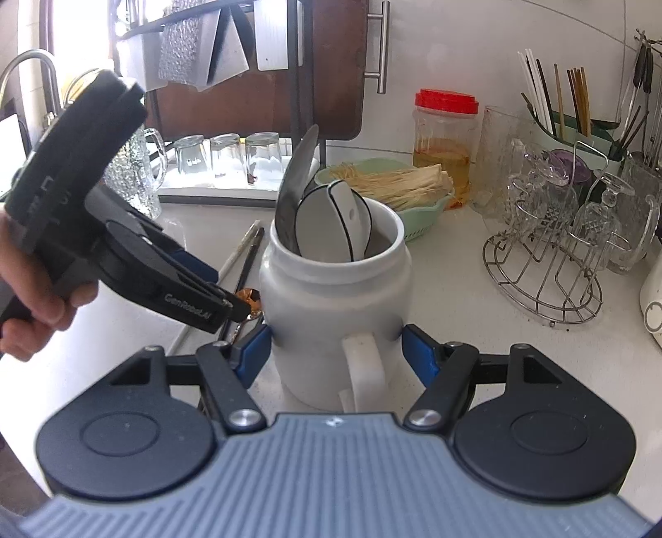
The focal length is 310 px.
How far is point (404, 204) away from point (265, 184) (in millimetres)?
227

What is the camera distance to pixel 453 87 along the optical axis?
1.327 feet

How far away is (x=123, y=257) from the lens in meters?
0.116

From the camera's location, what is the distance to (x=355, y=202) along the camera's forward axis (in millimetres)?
128

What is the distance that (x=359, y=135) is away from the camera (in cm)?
49.8

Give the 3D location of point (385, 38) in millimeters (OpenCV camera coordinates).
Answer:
(70, -318, 351)

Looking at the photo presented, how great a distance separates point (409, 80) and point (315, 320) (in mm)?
447

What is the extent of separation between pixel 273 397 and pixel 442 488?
188mm

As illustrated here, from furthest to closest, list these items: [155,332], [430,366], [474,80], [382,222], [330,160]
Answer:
[330,160] → [474,80] → [155,332] → [382,222] → [430,366]

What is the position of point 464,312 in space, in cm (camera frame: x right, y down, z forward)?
(12.2, 5.0, 27.3)

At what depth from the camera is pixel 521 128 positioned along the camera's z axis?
352 millimetres

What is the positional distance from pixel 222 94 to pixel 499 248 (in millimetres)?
471

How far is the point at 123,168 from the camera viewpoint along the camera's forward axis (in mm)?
337

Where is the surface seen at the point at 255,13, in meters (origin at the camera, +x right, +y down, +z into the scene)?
(-0.097, -0.291, 0.264)

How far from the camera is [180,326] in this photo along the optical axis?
0.253 metres

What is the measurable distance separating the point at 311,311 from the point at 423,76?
44.9cm

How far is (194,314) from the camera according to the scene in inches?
5.85

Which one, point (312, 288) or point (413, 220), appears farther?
point (413, 220)

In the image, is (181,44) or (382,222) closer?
(382,222)

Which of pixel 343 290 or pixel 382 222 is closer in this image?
pixel 343 290

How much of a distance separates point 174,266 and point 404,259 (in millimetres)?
118

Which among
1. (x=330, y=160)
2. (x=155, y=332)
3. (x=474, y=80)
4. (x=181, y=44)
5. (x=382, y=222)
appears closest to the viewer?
(x=382, y=222)

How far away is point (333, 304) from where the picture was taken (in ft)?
0.369
